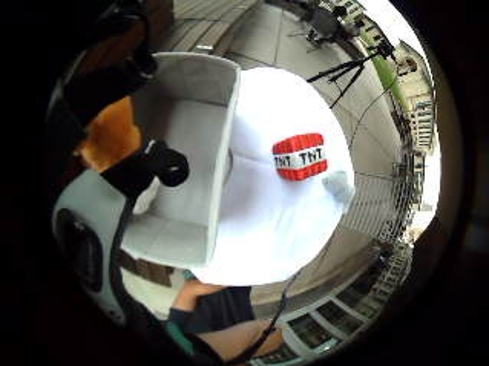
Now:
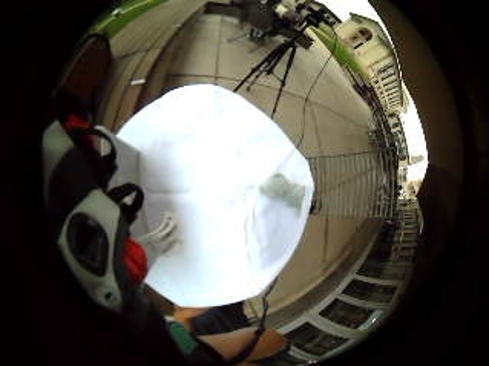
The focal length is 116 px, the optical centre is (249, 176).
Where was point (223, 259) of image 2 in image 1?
[278, 234]
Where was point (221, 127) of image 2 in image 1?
[308, 118]
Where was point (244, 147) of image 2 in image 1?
hidden
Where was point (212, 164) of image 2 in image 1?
hidden
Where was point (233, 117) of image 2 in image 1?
[317, 113]
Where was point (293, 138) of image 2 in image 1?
hidden
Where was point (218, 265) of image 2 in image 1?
[271, 239]
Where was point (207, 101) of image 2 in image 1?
[300, 91]
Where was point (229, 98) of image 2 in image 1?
[315, 96]
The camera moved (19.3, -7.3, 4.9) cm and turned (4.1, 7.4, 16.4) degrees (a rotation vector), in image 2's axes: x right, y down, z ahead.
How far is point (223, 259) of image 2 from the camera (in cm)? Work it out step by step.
Match in image 1: (278, 234)
Lens distortion: too large to triangulate
Depth by eye ≈ 31.7 cm
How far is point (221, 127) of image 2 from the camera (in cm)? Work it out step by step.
Match in image 1: (308, 118)
Lens distortion: too large to triangulate
Depth by eye ≈ 35.6 cm
